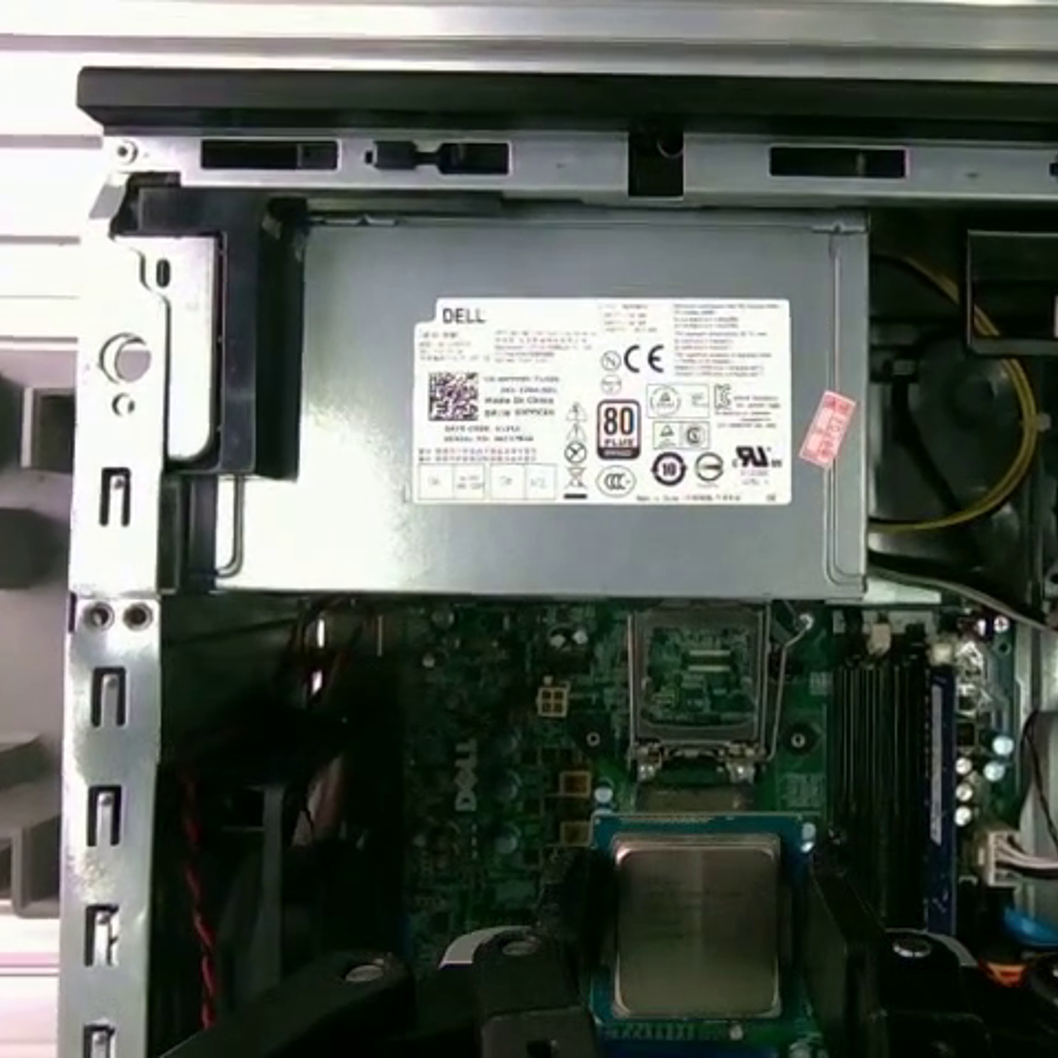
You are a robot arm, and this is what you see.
Which side of the frame should the arm head for if it wants to touch the cpu: left or right? Answer: right
If this picture were rotated 90 degrees clockwise, which of the cpu or the grey power supply would be further left? Answer: the cpu
To get rid of the cpu with a single half-width crop, which side should I cut away, right or left? Answer: right
Going from the bottom of the image toward the top, which do you get to later: the grey power supply or the cpu? Answer: the grey power supply
